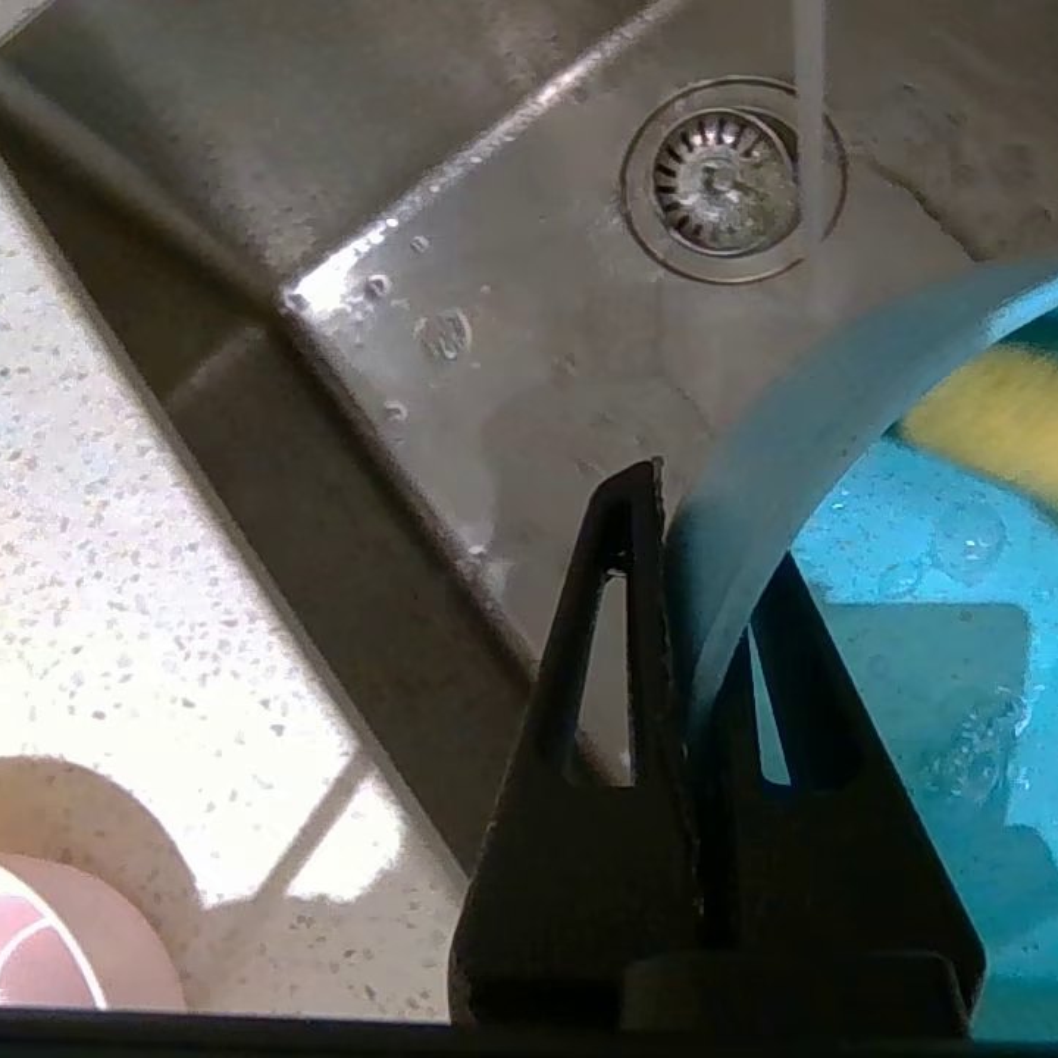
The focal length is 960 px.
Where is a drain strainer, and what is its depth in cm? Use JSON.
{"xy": [709, 171], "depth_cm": 46.9}
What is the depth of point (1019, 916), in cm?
14.6
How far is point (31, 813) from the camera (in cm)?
25.4
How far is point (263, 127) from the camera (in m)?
0.40
